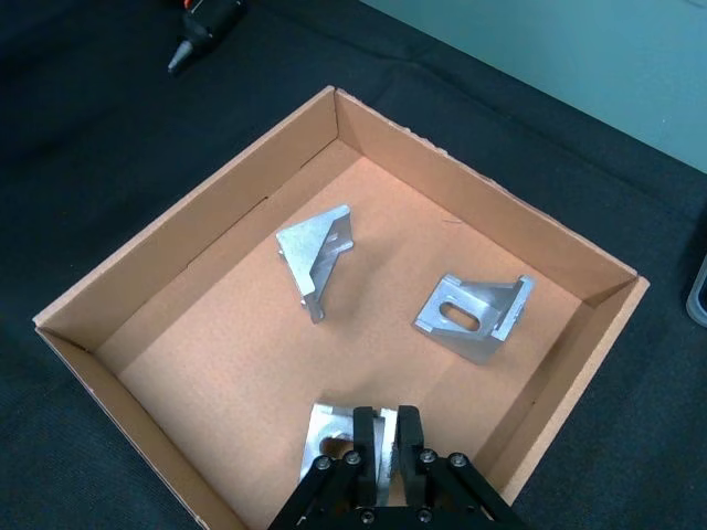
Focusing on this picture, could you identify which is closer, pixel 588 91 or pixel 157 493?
pixel 157 493

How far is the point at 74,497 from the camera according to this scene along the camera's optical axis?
0.194 m

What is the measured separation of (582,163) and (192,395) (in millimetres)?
271

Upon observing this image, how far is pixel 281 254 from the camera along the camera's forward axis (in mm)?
237

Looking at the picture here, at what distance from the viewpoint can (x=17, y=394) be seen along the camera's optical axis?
21.6cm

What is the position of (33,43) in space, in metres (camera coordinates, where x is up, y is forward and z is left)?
(0.175, 0.339, 0.251)

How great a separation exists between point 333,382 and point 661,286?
0.191m

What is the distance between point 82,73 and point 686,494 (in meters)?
0.452

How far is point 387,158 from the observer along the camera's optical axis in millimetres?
270

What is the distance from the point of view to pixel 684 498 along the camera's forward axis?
0.640 ft

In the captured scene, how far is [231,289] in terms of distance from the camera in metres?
0.241

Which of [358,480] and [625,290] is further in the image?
[625,290]

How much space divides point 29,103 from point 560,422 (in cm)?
38.8

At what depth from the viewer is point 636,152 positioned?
0.283 metres

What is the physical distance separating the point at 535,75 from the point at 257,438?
0.599 metres

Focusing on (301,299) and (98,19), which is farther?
(98,19)

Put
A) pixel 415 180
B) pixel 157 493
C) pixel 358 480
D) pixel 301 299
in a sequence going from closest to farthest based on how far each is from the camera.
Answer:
pixel 358 480, pixel 157 493, pixel 301 299, pixel 415 180

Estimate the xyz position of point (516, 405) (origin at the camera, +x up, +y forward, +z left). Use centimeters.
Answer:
(-6.8, 21.1, -8.0)

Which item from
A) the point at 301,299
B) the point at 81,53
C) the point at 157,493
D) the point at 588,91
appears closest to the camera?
the point at 157,493

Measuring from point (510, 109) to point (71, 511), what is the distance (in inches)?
13.36

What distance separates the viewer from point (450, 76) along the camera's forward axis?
0.317 m

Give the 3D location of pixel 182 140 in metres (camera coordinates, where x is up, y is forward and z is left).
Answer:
(0.085, 0.294, 0.115)

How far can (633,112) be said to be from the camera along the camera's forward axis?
54.0 centimetres
